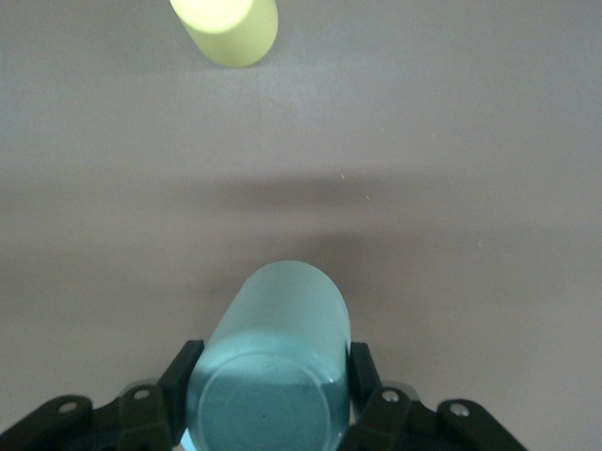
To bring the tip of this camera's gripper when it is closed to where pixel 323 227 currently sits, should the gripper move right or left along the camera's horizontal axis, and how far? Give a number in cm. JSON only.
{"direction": "right", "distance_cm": 3.0}

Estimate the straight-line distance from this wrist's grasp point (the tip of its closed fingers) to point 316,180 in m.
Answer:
0.209

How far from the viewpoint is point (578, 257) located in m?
0.366

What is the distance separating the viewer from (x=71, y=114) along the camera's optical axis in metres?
0.326

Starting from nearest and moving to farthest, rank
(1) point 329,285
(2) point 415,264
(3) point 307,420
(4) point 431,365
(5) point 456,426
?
(5) point 456,426 → (3) point 307,420 → (1) point 329,285 → (2) point 415,264 → (4) point 431,365

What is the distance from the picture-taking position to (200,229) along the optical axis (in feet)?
1.167

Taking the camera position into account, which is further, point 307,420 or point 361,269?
point 361,269

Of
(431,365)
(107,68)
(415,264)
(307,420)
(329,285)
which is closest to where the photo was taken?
(307,420)

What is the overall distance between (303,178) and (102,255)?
0.214m

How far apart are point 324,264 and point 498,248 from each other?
174mm

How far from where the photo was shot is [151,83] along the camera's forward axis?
0.319 metres

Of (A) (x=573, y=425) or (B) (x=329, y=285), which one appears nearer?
(B) (x=329, y=285)

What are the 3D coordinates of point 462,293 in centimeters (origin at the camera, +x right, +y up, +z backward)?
(16.5, -6.9, -37.6)

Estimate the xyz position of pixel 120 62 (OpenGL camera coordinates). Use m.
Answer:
(-0.159, 0.144, -0.315)

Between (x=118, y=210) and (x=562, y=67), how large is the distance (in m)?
0.426

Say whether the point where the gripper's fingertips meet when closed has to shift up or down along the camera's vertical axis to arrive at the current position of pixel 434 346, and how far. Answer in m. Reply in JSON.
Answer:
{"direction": "down", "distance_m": 0.070}

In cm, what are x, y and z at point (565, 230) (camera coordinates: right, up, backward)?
(26.1, -0.4, -35.8)

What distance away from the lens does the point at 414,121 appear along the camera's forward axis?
12.98 inches

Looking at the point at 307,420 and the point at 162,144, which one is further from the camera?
the point at 162,144

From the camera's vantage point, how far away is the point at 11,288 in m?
0.371

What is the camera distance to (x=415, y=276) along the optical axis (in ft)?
1.215

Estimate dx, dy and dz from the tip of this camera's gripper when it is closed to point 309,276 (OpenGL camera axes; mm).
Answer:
(14, 35, -19)

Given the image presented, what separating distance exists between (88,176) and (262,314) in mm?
291

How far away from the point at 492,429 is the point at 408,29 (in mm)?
311

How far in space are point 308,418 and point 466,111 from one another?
0.305 m

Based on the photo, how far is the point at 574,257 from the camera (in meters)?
0.366

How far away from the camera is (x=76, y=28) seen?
30.7cm
